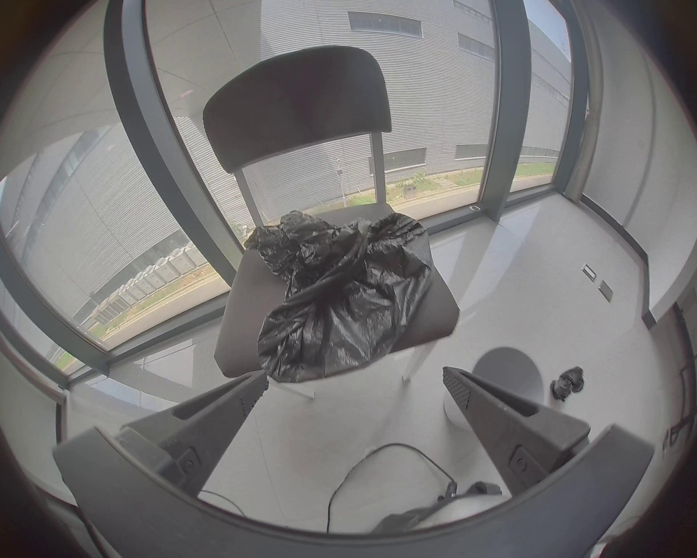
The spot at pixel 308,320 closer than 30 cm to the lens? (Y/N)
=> Y
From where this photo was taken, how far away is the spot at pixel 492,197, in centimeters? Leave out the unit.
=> 94.4
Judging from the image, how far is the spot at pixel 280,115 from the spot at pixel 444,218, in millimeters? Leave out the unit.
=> 969
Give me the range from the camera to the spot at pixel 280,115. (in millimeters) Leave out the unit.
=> 282
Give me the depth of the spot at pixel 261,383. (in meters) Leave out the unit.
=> 0.090
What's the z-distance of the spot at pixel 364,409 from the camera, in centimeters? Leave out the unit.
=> 52.8
